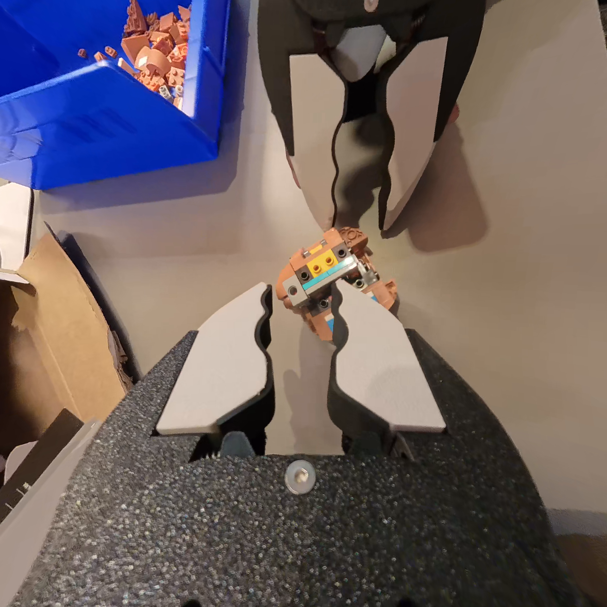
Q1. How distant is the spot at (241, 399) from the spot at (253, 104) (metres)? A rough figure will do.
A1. 0.27 m

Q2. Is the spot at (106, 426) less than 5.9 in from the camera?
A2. yes

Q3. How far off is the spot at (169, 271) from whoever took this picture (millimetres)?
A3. 244 mm

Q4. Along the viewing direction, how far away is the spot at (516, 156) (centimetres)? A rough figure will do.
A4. 17 cm

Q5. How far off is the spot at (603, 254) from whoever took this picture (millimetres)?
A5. 148 mm

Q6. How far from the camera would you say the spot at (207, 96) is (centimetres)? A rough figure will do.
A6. 20 cm

